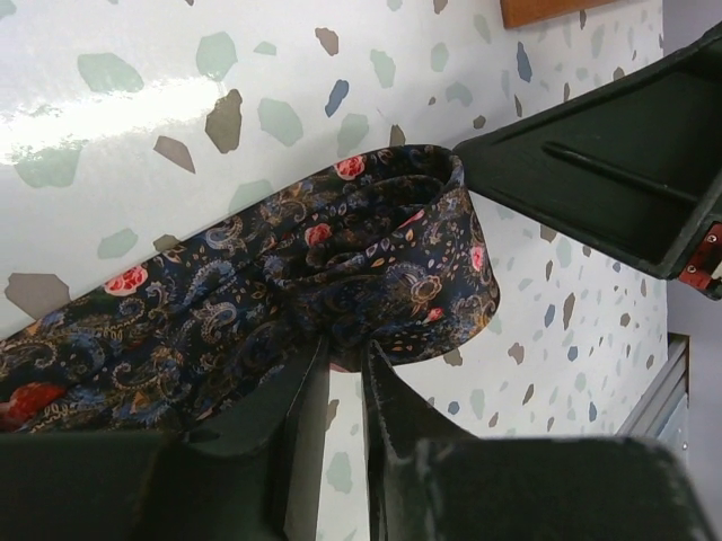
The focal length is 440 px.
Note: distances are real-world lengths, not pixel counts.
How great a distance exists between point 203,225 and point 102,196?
0.03m

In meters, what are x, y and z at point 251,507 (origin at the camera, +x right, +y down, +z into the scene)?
(-0.014, 0.028, 0.053)

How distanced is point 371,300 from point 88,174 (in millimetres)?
87

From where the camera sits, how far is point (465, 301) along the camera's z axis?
13.8 cm

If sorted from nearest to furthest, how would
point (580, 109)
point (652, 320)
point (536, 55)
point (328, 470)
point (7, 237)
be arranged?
1. point (7, 237)
2. point (580, 109)
3. point (328, 470)
4. point (536, 55)
5. point (652, 320)

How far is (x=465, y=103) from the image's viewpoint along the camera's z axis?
0.701 ft

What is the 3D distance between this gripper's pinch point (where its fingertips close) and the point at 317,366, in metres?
0.03

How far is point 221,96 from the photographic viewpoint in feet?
0.46

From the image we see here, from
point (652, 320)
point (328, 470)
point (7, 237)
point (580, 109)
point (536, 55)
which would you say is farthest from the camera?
point (652, 320)

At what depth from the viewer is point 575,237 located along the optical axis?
0.14m

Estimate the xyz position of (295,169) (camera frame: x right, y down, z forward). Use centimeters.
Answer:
(-2.7, -3.8, 16.0)

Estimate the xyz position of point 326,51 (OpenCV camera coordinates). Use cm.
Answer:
(-1.5, -8.3, 16.2)

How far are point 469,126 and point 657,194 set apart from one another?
105 mm

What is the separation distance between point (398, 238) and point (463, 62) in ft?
0.42

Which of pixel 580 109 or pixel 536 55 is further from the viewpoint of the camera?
pixel 536 55

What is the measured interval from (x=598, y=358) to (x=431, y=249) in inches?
11.35

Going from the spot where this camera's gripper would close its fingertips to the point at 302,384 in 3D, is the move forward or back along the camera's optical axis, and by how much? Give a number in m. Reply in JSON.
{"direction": "back", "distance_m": 0.049}

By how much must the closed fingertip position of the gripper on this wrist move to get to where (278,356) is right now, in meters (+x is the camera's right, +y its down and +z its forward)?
(-0.022, 0.004, 0.001)

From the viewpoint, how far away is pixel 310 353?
123mm

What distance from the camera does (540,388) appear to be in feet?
0.98

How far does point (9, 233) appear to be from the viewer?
4.37 inches

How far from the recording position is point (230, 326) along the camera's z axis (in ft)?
0.45

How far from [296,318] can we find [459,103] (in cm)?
13.5

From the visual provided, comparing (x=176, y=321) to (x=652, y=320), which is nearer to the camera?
(x=176, y=321)

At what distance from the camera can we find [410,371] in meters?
0.21

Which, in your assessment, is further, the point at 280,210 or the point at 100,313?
the point at 280,210

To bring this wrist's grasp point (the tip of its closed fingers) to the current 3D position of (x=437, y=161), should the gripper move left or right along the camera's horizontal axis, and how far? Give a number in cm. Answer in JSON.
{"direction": "right", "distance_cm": 3.2}
